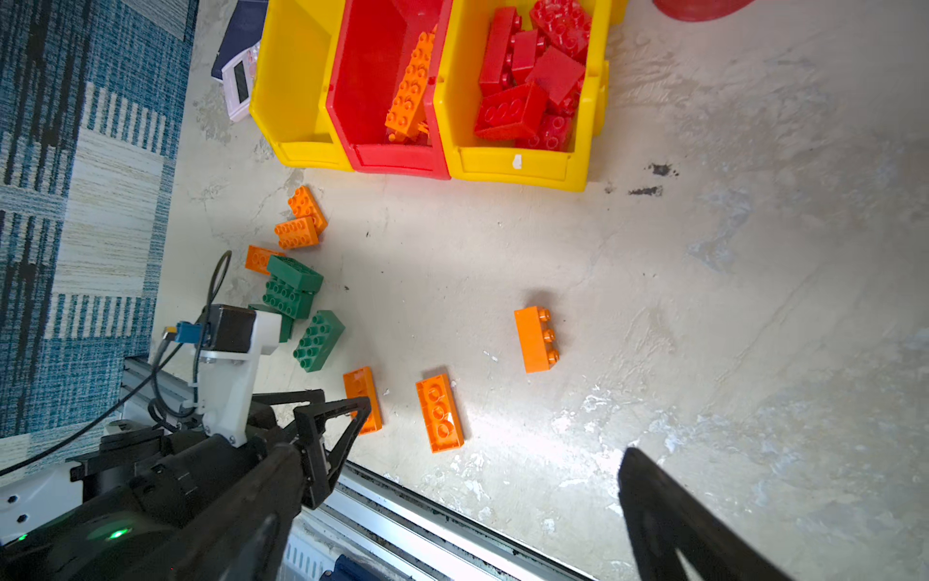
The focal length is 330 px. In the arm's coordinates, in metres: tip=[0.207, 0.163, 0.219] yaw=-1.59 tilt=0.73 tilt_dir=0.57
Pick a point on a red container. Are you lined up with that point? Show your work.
Red container: at (382, 25)
Going straight down, the gripper lands at: (562, 378)
Gap right in the image ≈ -0.159 m
Gap up in the image ≈ 0.332 m
Image right, in the arm's axes = (cos(yaw), sin(yaw)) = (cos(-1.59), sin(-1.59)) = (-0.019, -1.000)
Image up, in the arm's axes = (-sin(yaw), cos(yaw)) = (1.000, -0.019)
Move = gap right × image right + gap up × image up = -0.159 × (-0.019, -1.000) + 0.332 × (1.000, -0.019) = (0.335, 0.153) m
Goal = tip + move = (0.207, 0.163) + (0.335, 0.153) = (0.542, 0.316) m
Length of the move = √(0.335² + 0.153²) = 0.368 m
Lined up (within 0.02 m)? 0.368 ≥ 0.02, so no
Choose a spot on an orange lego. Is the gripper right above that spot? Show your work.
Orange lego: at (537, 337)
Going straight down, the gripper lands at: (562, 378)
Gap right in the image ≈ -0.014 m
Gap up in the image ≈ 0.032 m
Image right, in the arm's axes = (cos(yaw), sin(yaw)) = (cos(-1.59), sin(-1.59)) = (-0.019, -1.000)
Image up, in the arm's axes = (-sin(yaw), cos(yaw)) = (1.000, -0.019)
Move = gap right × image right + gap up × image up = -0.014 × (-0.019, -1.000) + 0.032 × (1.000, -0.019) = (0.032, 0.013) m
Goal = tip + move = (0.207, 0.163) + (0.032, 0.013) = (0.239, 0.176) m
Length of the move = √(0.032² + 0.013²) = 0.035 m
Lined up (within 0.02 m)? 0.035 ≥ 0.02, so no
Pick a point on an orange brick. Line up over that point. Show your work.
Orange brick: at (305, 206)
Going straight down, the gripper lands at: (562, 378)
Gap right in the image ≈ -0.307 m
Gap up in the image ≈ 0.183 m
Image right, in the arm's axes = (cos(yaw), sin(yaw)) = (cos(-1.59), sin(-1.59)) = (-0.019, -1.000)
Image up, in the arm's axes = (-sin(yaw), cos(yaw)) = (1.000, -0.019)
Move = gap right × image right + gap up × image up = -0.307 × (-0.019, -1.000) + 0.183 × (1.000, -0.019) = (0.189, 0.304) m
Goal = tip + move = (0.207, 0.163) + (0.189, 0.304) = (0.396, 0.467) m
Length of the move = √(0.189² + 0.304²) = 0.358 m
Lined up before moving (within 0.02 m)? 0.358 ≥ 0.02, so no
